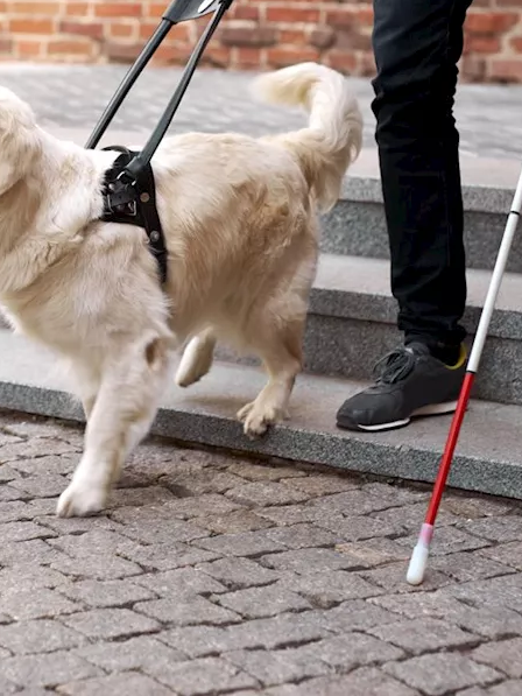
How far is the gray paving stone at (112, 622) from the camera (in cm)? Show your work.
Edge pixels: (63, 624), (161, 624)
True size ≈ 17.2 cm
Apparent size = 161 - 63 = 98 px
Focal length ≈ 1680 px
Depth = focal length · true size / apparent size = 1680 · 17.2 / 98 = 294.9 cm
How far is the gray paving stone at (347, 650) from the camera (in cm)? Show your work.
Edge pixels: (303, 656), (401, 648)
True size ≈ 16.6 cm
Apparent size = √((401 - 303)² + (656 - 648)²) = 98 px
Depth = focal length · true size / apparent size = 1680 · 16.6 / 98 = 284.6 cm
